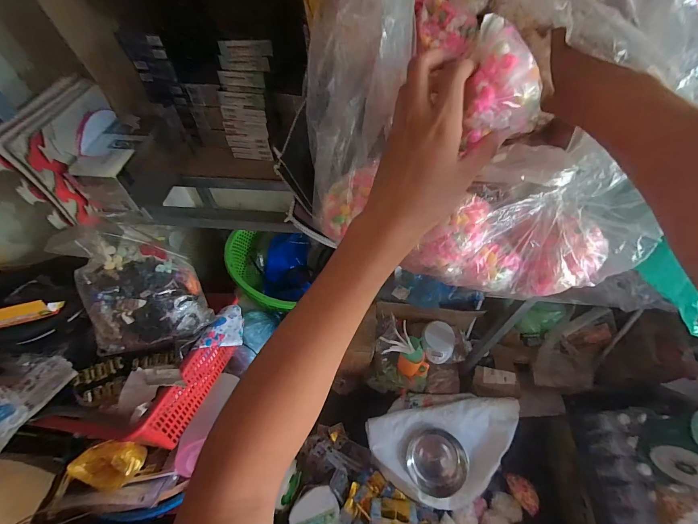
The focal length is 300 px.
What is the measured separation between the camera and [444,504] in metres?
1.017

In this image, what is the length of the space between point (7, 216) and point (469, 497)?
1.575m

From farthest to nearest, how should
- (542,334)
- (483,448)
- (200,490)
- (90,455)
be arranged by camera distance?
(542,334) → (483,448) → (90,455) → (200,490)

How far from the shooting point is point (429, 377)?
1.210 metres

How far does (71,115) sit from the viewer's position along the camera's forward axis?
51.6 centimetres

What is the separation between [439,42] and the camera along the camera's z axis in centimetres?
40.8

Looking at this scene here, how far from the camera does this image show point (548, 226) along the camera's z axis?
0.324 meters

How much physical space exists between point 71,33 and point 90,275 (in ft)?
1.384

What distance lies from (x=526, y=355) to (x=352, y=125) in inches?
49.44

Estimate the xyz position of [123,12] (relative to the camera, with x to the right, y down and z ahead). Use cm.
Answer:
(-43.4, -47.8, 57.3)

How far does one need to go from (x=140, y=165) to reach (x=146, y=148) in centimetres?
4.6

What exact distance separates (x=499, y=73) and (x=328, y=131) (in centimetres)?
22.3

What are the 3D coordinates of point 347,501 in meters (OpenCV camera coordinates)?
(-0.004, 0.911, 1.135)

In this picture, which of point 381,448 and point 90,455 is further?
point 381,448

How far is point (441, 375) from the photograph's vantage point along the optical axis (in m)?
1.205

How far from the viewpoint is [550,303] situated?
45.76 inches

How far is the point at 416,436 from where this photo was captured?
105.5 cm

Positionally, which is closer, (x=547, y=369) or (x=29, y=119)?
(x=29, y=119)

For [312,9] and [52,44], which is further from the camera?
[52,44]

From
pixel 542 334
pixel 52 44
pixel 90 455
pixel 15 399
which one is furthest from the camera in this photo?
pixel 542 334

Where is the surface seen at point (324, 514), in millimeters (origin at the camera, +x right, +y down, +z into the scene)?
(-85, 863, 1018)

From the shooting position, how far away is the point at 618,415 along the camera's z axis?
96.6cm

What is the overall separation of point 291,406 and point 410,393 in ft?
3.475
